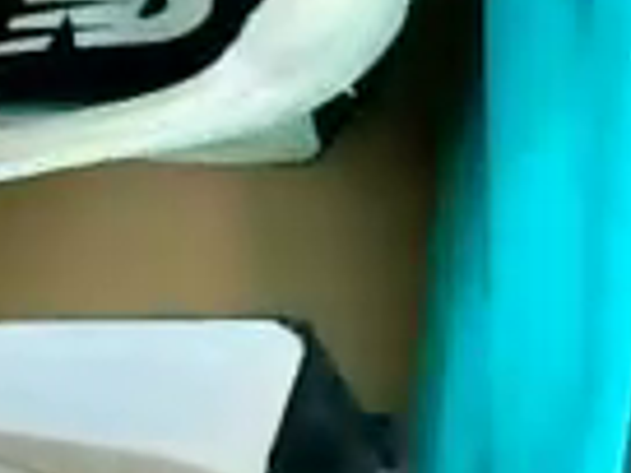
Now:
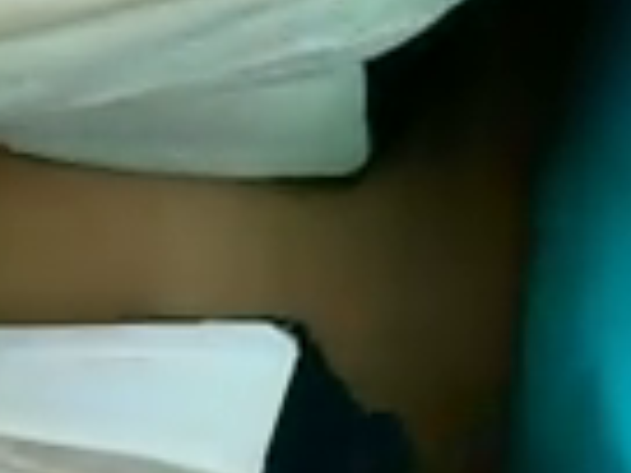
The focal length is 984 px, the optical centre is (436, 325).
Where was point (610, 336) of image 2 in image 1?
[469, 268]
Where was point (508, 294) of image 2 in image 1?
[420, 231]
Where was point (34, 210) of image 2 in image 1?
[100, 184]
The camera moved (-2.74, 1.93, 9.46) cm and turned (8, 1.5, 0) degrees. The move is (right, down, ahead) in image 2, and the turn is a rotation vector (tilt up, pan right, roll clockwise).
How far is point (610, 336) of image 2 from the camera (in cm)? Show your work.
Same point in image 1: (469, 268)
Lens distortion: small
With the camera's turn undone = (469, 268) rotated by (-8, -1.5, 0) degrees = (443, 406)
Disparity in x = 443 - 610 = -167 px
Pixels from centre = 443 - 436 = 7 px
Depth = (focal length * move right - pixels from centre * move ahead) / disparity = (984 * (-2.74) - 7 * 9.46) / (-167) = (-2696.16 - 66.22) / (-167) = -2762.38 / (-167) = 16.5 cm
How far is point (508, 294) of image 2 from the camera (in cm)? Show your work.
Same point in image 1: (420, 231)
Lens distortion: small
With the camera's turn undone = (420, 231) rotated by (-8, -1.5, 0) degrees = (394, 369)
Disparity in x = 394 - 508 = -114 px
Pixels from centre = 394 - 436 = -42 px
Depth = (focal length * move right - pixels from centre * move ahead) / disparity = (984 * (-2.74) - (-42) * 9.46) / (-114) = (-2696.16 - (-397.32)) / (-114) = -2298.84 / (-114) = 20.2 cm
